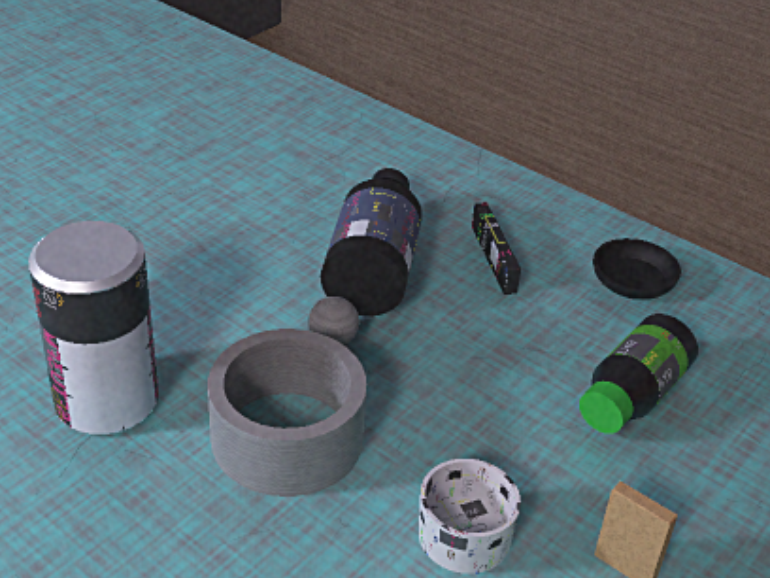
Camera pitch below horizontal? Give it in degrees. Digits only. 39
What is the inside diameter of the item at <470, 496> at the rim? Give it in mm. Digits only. 50
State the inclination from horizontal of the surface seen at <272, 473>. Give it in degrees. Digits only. 90
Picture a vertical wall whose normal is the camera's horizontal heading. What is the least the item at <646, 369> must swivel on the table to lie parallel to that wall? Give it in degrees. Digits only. 51
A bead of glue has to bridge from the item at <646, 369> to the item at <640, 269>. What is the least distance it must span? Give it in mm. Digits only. 47
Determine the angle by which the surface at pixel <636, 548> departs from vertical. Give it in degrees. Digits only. 0
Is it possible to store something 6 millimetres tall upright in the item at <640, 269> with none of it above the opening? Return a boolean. true
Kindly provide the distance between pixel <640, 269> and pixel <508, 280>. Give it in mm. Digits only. 108
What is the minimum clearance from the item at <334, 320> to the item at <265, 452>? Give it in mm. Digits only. 30
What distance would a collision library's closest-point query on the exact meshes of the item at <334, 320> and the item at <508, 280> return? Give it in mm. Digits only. 117
